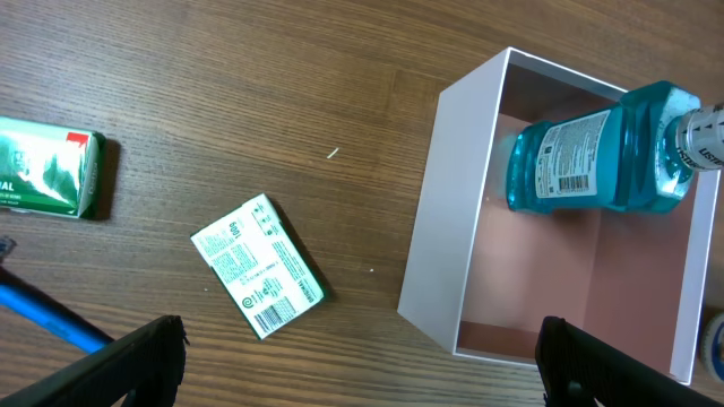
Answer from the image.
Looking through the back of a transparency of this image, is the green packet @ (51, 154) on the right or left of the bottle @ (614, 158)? Right.
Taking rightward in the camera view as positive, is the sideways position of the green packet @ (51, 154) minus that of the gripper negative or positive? Negative.
